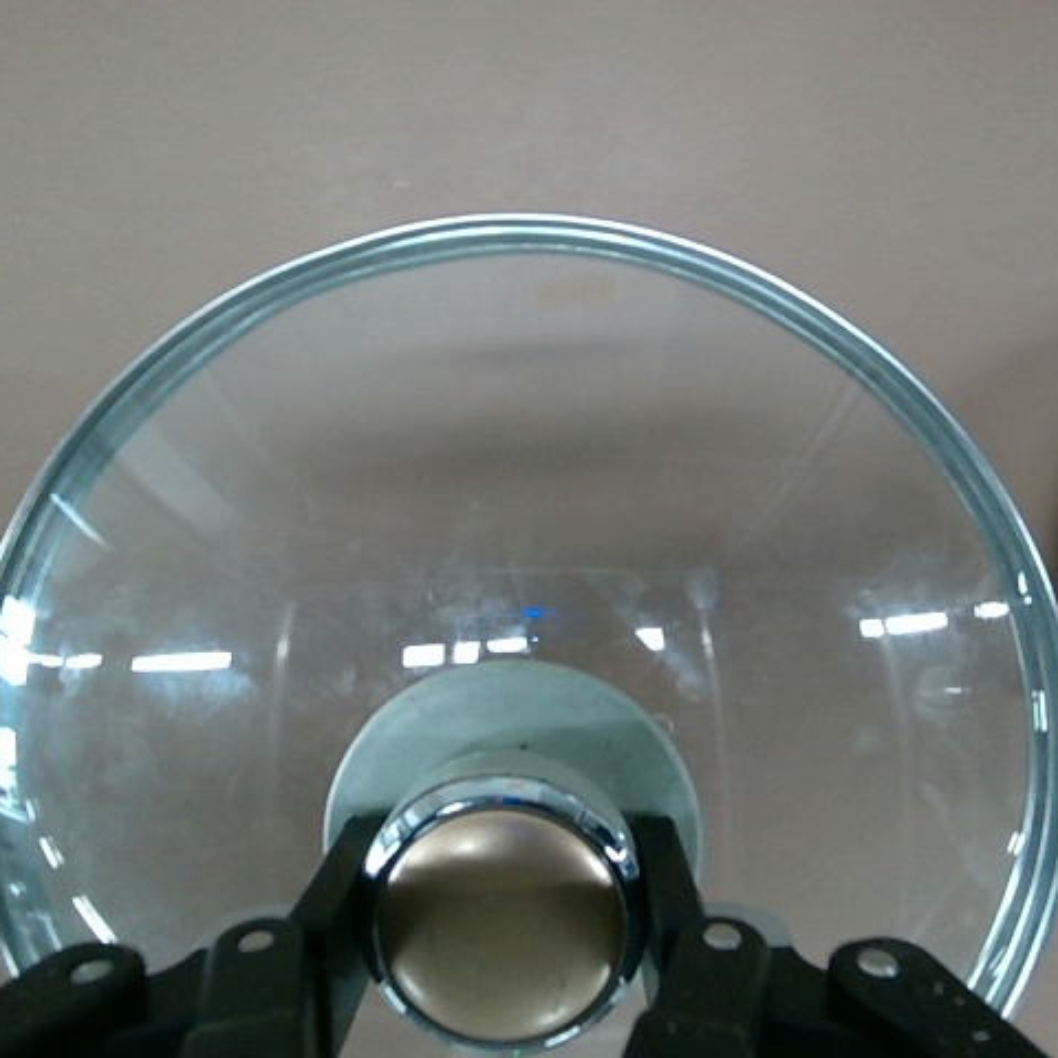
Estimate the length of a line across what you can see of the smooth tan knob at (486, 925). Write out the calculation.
Real size ≈ 3.8 cm
Opposite edges: (377, 935), (625, 914)
Apparent size = sqrt((625 - 377)^2 + (935 - 914)^2) = 249 px
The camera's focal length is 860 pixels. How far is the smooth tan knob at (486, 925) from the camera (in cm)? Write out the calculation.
Depth = focal length * real size / apparent size = 860 * 3.8 / 249 = 13.1 cm
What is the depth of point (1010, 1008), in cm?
19.1
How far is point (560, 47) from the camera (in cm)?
36.5
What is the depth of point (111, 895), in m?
0.20
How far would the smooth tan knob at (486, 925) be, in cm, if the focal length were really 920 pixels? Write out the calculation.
Depth = focal length * real size / apparent size = 920 * 3.8 / 249 = 14.0 cm
